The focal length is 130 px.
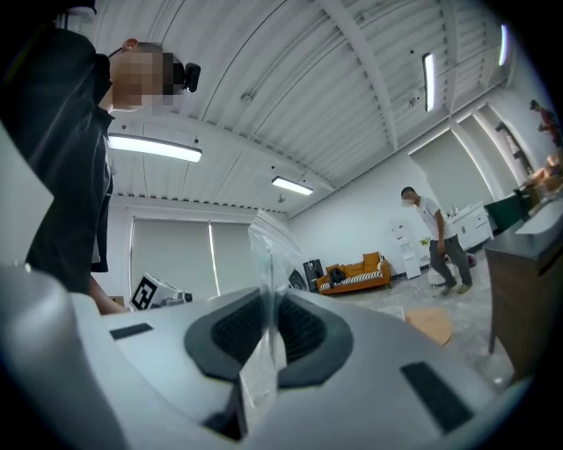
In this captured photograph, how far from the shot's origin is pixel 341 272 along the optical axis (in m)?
2.983

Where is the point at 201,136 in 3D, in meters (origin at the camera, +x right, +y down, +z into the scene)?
(-0.994, -1.166, 1.454)

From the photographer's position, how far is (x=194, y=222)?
9.503ft

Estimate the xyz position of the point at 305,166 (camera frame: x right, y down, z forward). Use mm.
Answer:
(659, -1236, 2702)

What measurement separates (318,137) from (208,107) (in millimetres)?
1758

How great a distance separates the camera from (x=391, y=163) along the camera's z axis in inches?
99.42

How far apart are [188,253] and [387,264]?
441.2cm

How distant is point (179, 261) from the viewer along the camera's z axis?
2401 millimetres

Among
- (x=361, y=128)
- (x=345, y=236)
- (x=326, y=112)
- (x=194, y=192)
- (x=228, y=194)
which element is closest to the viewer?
(x=326, y=112)

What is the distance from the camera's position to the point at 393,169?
2.502 m

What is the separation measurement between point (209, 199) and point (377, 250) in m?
4.263

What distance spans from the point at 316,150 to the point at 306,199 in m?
2.071

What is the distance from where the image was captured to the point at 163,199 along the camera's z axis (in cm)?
236.3

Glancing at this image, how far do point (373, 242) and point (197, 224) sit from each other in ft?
14.287

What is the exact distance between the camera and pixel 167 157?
5.187 feet

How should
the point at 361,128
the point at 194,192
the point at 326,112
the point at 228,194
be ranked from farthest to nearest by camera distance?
1. the point at 228,194
2. the point at 194,192
3. the point at 361,128
4. the point at 326,112

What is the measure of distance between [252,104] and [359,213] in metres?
3.370

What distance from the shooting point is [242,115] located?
1407 millimetres

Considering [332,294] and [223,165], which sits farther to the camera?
[332,294]

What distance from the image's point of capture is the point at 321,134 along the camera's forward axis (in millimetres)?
1975

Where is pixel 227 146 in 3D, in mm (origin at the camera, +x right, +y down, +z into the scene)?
(-728, -1178, 1790)

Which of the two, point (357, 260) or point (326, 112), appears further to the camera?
point (357, 260)

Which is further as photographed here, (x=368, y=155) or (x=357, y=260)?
(x=357, y=260)
